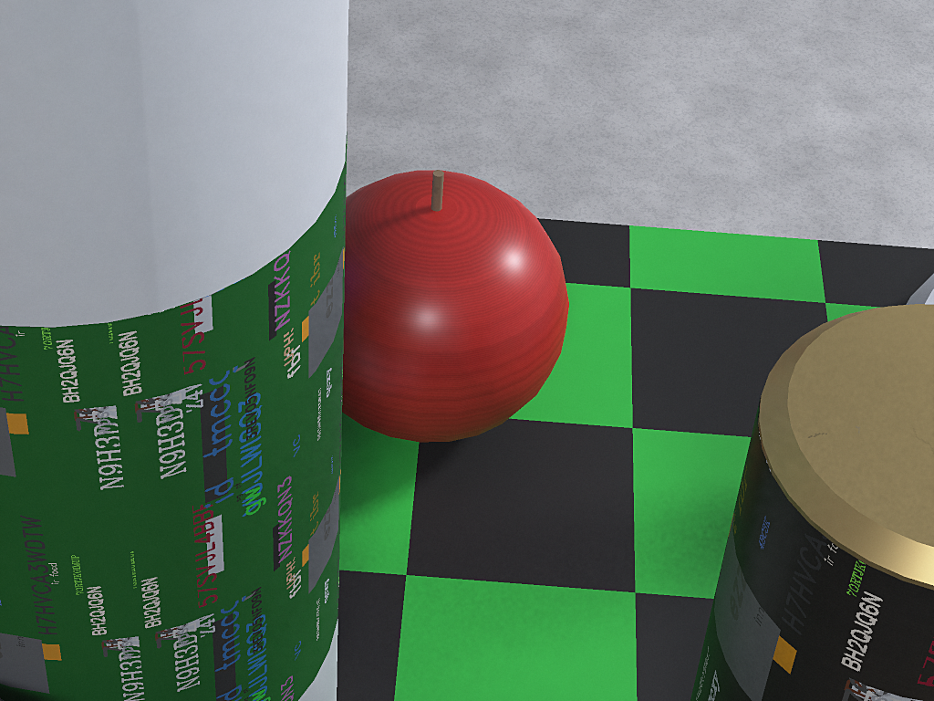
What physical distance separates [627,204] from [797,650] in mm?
1368

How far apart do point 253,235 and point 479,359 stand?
0.535 ft

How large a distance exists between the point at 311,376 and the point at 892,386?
0.097 m

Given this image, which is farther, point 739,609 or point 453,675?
point 453,675

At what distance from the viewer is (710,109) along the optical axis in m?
1.783

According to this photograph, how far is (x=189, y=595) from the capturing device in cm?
32.0

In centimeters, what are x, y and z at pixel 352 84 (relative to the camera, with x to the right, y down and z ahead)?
(-10.6, -24.7, 177.9)

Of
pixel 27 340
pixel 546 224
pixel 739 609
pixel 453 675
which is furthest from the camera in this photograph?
pixel 546 224

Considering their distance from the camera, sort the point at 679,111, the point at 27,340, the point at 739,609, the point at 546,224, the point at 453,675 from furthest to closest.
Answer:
the point at 679,111
the point at 546,224
the point at 453,675
the point at 739,609
the point at 27,340

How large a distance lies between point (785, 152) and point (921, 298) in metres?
1.266

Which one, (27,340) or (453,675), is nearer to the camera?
(27,340)

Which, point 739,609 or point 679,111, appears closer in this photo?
point 739,609

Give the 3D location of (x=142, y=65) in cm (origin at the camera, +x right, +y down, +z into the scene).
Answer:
(-4.1, -3.6, 24.5)

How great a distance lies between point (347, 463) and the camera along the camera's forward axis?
46.7 centimetres

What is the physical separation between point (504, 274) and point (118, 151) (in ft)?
0.629

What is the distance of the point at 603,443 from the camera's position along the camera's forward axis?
0.477 m

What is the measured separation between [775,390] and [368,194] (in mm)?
156

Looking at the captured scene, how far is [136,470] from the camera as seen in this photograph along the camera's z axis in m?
0.295

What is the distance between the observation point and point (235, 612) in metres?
0.331

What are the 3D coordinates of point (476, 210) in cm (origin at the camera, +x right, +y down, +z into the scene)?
(0.2, -3.2, 44.4)

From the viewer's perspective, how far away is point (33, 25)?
23.7cm

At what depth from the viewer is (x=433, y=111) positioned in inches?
69.13

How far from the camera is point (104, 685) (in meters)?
0.329
